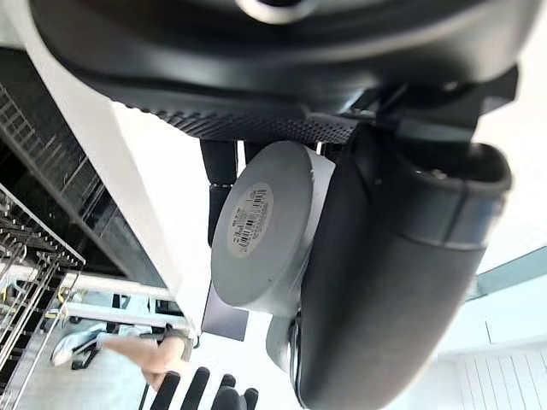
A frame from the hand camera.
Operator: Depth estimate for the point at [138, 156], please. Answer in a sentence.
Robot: The estimated depth of the point at [138, 156] from the camera is 22.3cm.
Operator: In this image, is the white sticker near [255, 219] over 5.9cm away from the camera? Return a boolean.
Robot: true
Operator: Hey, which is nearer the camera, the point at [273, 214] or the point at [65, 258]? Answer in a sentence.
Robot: Between the point at [273, 214] and the point at [65, 258], the one more in the foreground is the point at [273, 214].
